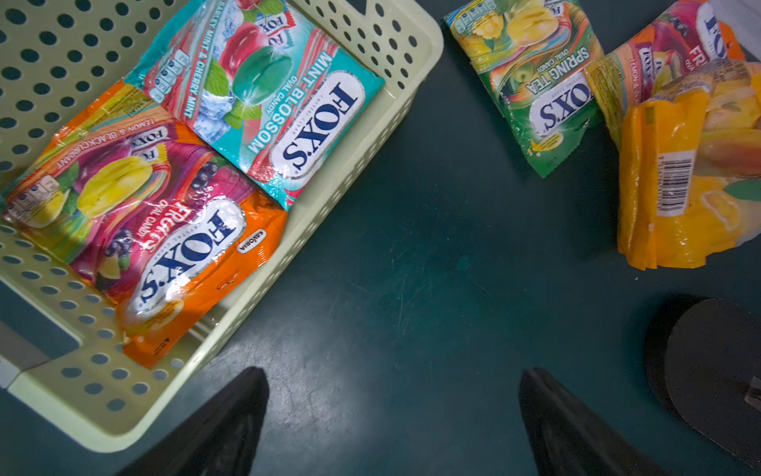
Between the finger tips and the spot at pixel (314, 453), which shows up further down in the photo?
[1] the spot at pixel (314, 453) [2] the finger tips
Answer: [1]
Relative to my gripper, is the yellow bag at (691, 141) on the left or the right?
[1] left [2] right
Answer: [2]
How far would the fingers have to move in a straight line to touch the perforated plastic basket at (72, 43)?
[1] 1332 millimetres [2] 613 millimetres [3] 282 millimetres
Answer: [3]
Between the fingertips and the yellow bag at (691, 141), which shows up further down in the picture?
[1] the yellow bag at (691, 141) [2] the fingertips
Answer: [2]
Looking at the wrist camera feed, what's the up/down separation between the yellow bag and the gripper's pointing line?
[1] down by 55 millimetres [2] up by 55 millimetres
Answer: [2]
